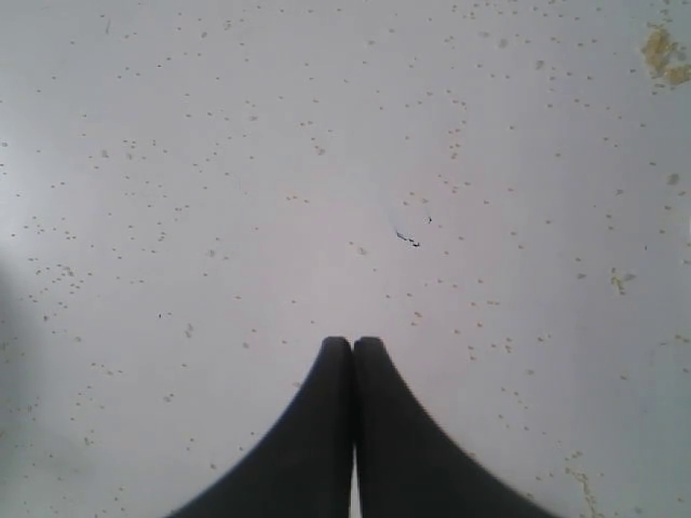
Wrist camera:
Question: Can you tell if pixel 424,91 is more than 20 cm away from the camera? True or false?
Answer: True

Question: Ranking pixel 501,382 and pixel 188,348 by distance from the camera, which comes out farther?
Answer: Pixel 188,348

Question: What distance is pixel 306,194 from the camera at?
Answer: ~32 cm

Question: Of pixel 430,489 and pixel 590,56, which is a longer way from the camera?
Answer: Pixel 590,56

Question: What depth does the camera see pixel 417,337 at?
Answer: ~29 cm

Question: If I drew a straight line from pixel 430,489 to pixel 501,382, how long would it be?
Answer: ~23 cm

